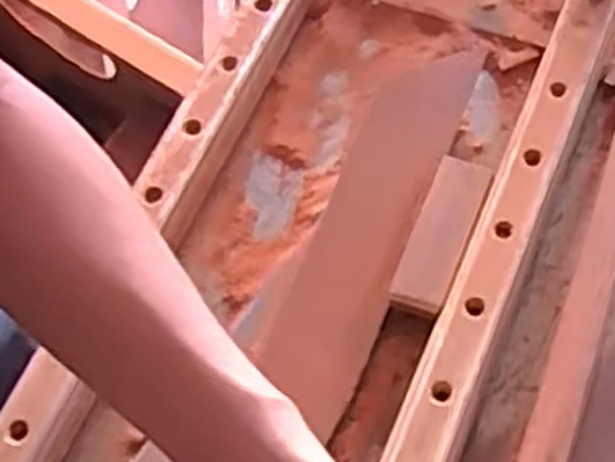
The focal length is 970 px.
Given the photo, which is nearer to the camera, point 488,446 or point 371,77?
point 488,446

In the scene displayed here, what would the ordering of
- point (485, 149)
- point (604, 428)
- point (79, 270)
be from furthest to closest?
point (485, 149), point (604, 428), point (79, 270)

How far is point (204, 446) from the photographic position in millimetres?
416

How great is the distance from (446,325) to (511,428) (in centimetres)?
6.7

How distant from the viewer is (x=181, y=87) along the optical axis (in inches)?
31.56

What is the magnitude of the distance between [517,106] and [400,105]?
3.00 inches

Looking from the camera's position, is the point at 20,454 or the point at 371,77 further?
the point at 371,77

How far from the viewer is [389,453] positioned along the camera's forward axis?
512 mm

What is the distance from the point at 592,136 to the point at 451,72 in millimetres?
100

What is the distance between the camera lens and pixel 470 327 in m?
0.531

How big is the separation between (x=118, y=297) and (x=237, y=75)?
24.5 centimetres

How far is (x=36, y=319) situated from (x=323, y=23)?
1.042 ft

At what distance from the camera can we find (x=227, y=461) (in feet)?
1.355

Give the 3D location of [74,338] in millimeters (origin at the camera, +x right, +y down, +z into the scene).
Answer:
(-96, 44, 426)

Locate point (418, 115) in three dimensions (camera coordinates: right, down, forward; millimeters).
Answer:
(71, -74, 613)

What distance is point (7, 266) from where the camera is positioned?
42.3 cm

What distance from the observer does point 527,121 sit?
1.903ft

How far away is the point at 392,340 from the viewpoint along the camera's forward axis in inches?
22.12

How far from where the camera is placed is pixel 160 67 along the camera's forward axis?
815 mm

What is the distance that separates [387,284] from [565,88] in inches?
6.36

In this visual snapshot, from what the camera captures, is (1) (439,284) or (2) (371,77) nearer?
(1) (439,284)

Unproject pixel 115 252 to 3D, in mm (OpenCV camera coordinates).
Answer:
(-77, 8, 410)

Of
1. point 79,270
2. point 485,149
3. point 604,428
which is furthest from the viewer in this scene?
point 485,149
